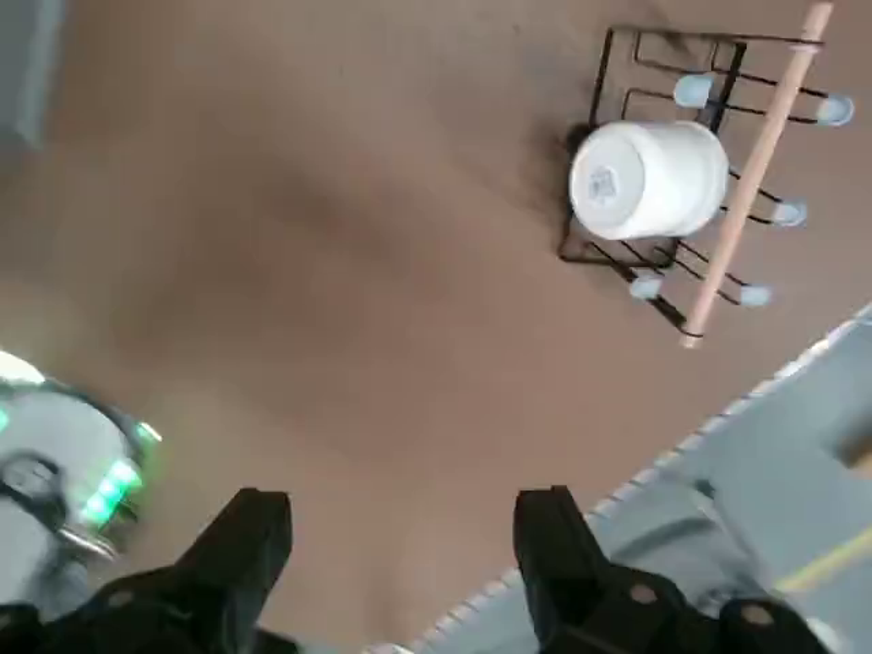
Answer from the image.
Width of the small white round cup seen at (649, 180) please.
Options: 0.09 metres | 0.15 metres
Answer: 0.09 metres
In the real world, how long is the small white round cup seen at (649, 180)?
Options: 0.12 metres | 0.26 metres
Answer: 0.12 metres
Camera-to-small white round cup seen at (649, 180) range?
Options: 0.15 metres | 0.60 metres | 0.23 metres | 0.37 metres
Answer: 0.37 metres
